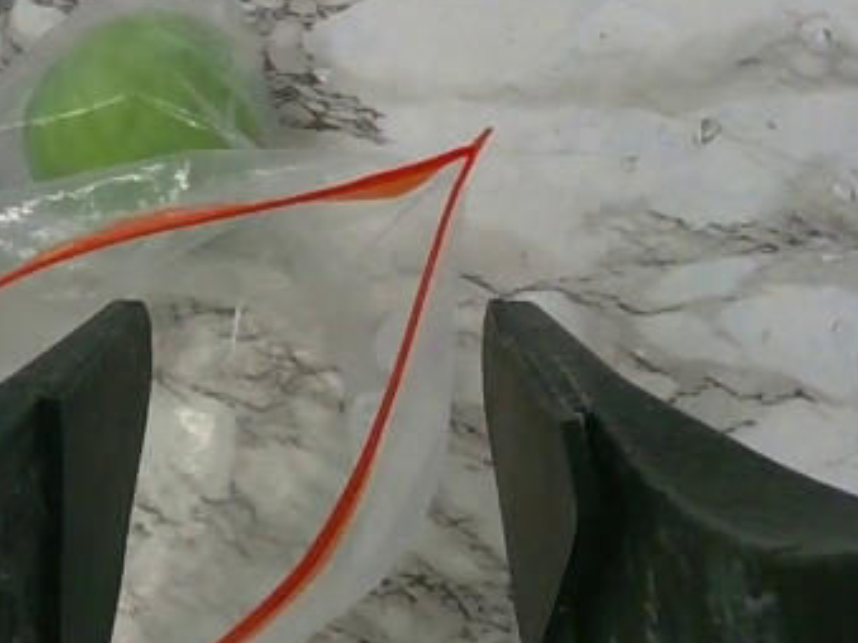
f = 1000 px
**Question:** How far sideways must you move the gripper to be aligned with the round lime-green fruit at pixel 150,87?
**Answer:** Left 2.2 in

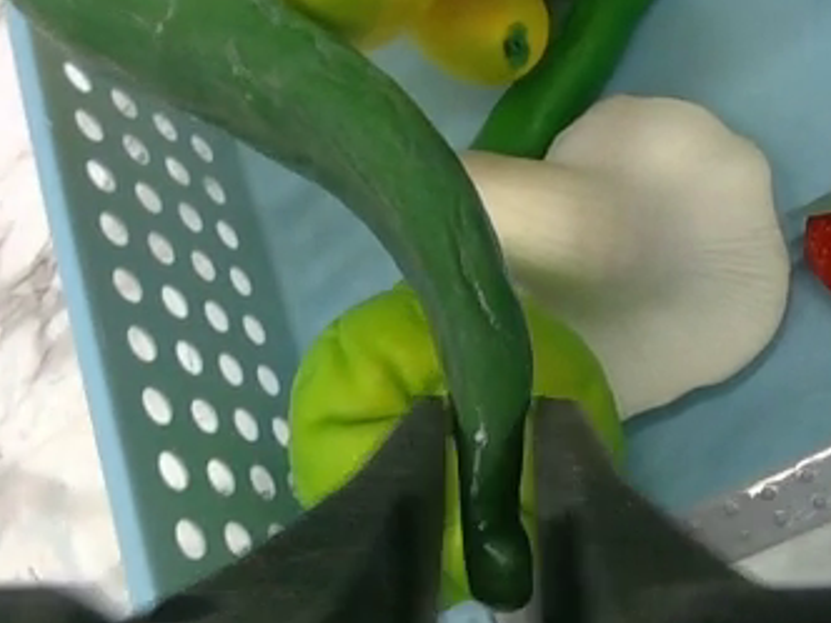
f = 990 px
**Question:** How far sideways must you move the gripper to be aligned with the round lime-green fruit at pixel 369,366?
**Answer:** Left 0.9 in

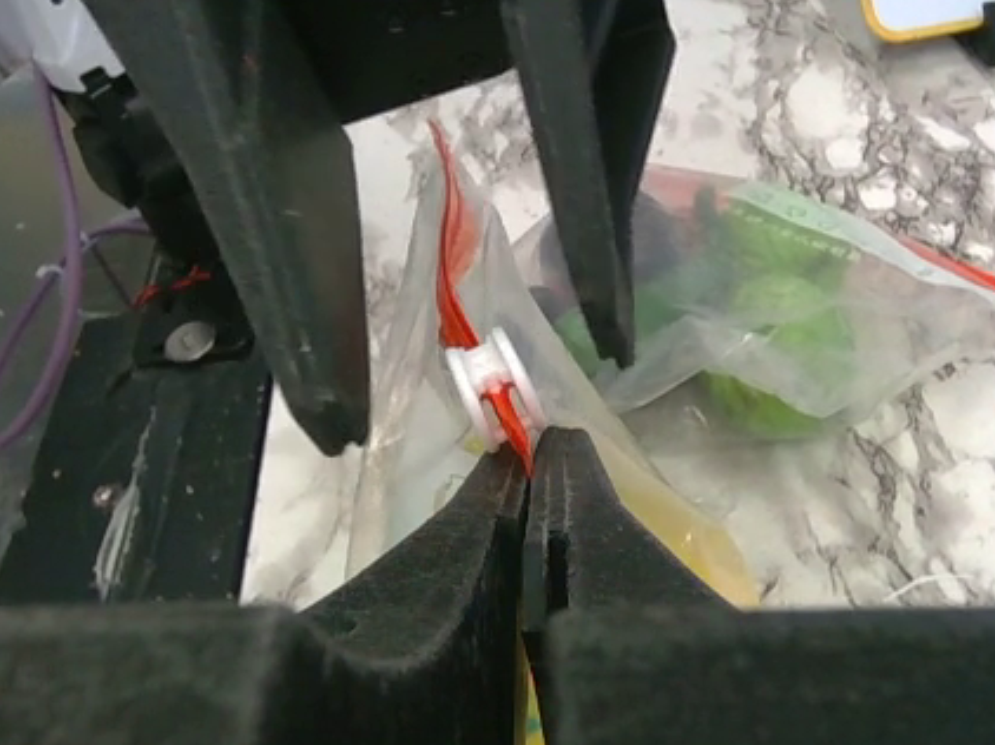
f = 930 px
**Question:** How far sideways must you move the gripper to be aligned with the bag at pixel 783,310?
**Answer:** Right 3.9 in

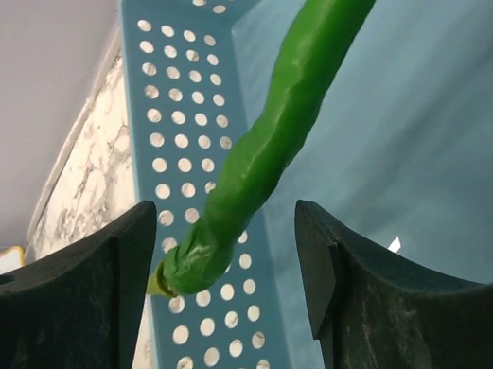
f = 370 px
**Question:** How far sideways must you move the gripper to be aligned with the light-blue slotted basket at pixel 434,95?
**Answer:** Right 3.5 in

